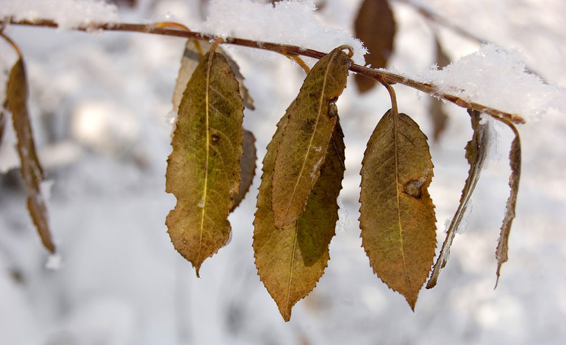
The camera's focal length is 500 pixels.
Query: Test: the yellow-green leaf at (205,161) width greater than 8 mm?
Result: yes
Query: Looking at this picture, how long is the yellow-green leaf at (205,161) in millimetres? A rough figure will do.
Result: 60 mm
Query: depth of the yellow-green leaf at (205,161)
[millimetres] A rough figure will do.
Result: 137 mm
